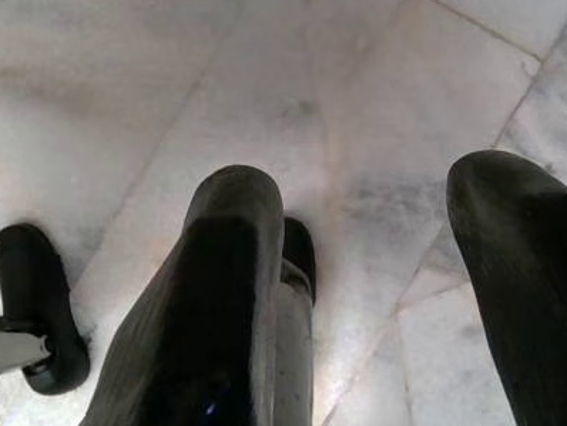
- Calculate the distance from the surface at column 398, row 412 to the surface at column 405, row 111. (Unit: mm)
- approx 330 mm
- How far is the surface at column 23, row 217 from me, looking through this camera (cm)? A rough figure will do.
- Maybe 67 cm.
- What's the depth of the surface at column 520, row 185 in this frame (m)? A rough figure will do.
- The camera is 0.08 m from the surface at column 520, row 185.
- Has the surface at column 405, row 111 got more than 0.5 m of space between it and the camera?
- Yep.
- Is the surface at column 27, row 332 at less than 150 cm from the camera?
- Yep.
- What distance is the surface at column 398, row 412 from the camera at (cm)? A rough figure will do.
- 65 cm.
